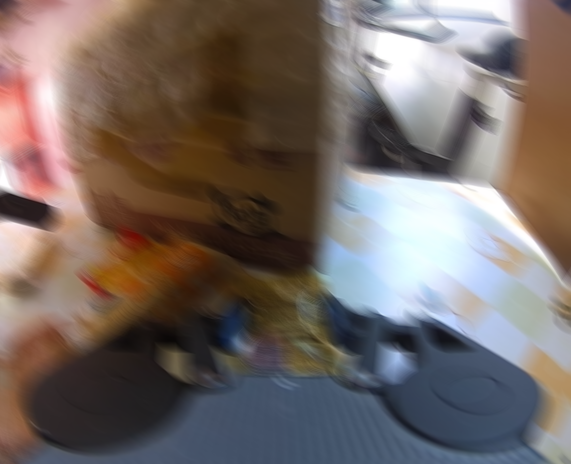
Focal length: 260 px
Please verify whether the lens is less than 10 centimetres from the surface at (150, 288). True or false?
False

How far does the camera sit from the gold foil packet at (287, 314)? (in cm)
Roughly 13.8 centimetres

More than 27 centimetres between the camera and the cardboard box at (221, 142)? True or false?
False

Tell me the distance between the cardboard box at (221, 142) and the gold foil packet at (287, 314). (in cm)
Roughly 10.9 centimetres

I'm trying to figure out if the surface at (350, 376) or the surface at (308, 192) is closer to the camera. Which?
The surface at (350, 376)

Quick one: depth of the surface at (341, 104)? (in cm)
Roughly 16.5 centimetres

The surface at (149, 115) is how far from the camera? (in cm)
Roughly 15.9 centimetres

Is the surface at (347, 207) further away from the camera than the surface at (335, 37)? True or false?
True

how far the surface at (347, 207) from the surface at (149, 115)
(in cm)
Roughly 21.7 centimetres

